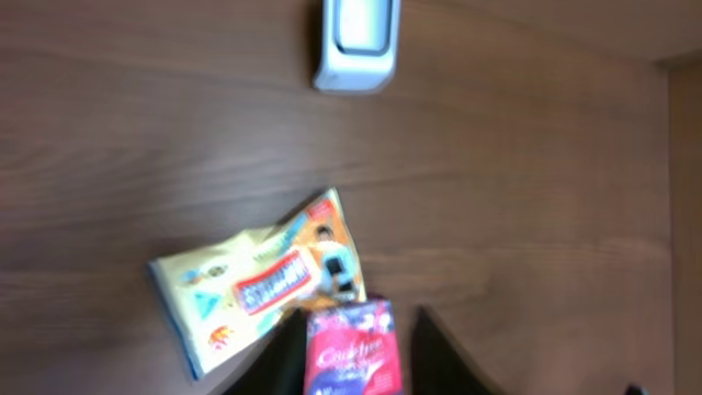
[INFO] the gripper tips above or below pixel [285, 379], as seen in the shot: above
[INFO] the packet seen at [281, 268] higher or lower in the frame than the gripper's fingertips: higher
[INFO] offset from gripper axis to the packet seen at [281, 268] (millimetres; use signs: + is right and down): (-78, 167)
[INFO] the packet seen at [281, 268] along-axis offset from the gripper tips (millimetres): 245
